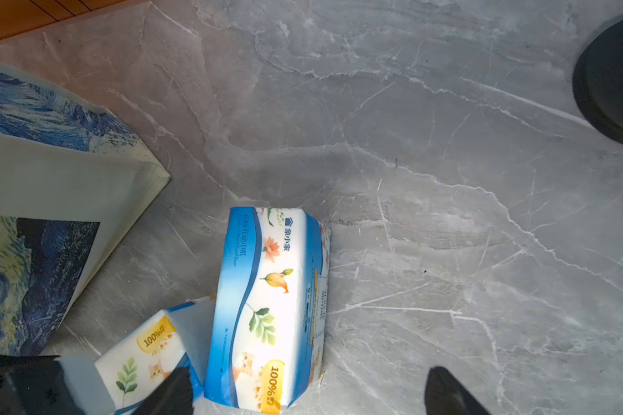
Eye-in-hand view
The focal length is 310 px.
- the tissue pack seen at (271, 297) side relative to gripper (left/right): left
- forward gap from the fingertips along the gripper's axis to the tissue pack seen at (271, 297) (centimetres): 10.6
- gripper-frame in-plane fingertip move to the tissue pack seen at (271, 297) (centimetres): 2.9 to the left, 6.1 down
